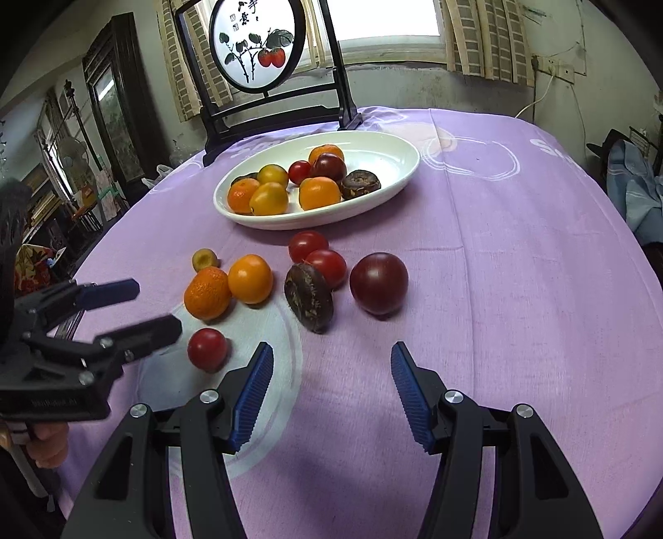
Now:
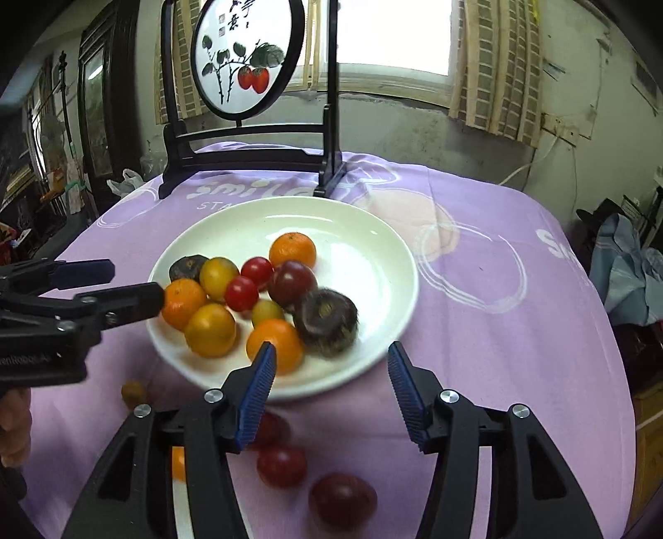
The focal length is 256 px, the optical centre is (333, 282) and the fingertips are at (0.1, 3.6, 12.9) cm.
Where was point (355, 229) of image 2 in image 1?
[371, 144]
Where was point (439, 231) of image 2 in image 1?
[439, 140]
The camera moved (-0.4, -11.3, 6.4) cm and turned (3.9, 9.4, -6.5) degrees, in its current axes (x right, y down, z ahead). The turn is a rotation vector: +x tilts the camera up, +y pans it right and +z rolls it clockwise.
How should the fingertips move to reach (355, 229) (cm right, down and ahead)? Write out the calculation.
Same point in image 1: (371, 144)
Lens distortion: too large to triangulate
Depth: about 28.8 cm
Right of the camera = (x - centre x) * depth / focal length = (355 - 333) * 28.8 / 256 = 2.5 cm
Down from the camera = (y - centre y) * depth / focal length = (229 - 282) * 28.8 / 256 = -6.0 cm
Offset = (right, down, depth) - fingertips = (2.5, -6.0, 28.8) - (0.1, 3.6, 12.9) = (2.4, -9.6, 15.9) cm
Between the fingers? no
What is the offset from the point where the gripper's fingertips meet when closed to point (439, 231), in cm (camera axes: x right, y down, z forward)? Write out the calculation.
Same point in image 1: (439, 140)
Lens distortion: too large to triangulate
Depth: about 30.2 cm
Right of the camera: about 13.5 cm
Down from the camera: about -6.5 cm
Offset = (right, down, depth) - fingertips = (13.5, -6.5, 30.2) - (0.1, 3.6, 12.9) = (13.4, -10.1, 17.3) cm
Between the fingers? no
